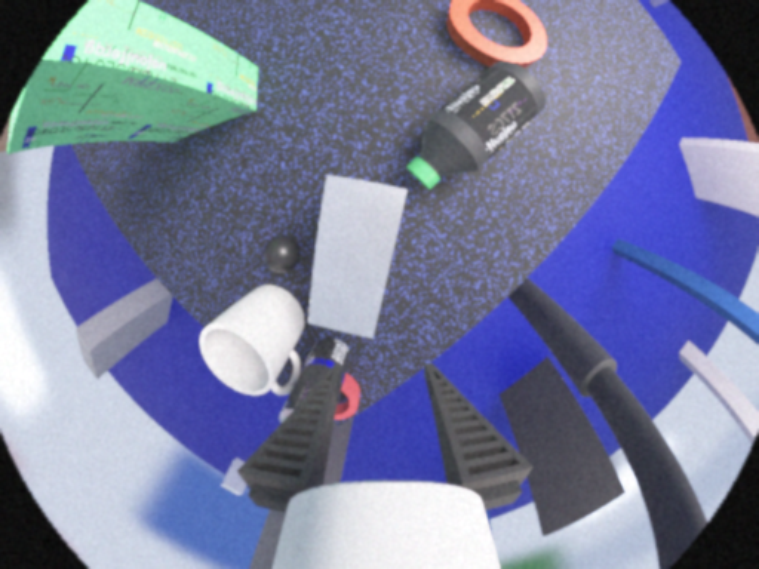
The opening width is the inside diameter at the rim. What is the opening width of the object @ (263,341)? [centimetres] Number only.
8.5
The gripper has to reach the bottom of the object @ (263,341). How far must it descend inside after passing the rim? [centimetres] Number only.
10.1
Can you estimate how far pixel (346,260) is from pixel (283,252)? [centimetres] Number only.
8.7
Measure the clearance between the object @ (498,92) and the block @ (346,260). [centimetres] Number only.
1.6
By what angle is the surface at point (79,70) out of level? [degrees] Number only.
90
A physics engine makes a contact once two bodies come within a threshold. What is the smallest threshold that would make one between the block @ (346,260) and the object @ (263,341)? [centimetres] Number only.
4.7
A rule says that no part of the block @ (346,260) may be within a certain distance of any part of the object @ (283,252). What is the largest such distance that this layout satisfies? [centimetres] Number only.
3.5
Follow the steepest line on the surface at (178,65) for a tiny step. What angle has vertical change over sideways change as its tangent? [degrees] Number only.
90
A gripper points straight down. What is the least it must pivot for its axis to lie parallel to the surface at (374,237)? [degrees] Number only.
90
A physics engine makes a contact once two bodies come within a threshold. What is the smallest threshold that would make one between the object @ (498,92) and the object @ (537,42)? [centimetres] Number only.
1.5
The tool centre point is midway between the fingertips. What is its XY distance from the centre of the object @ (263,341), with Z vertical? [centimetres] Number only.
17.3
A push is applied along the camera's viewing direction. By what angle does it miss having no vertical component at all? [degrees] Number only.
67
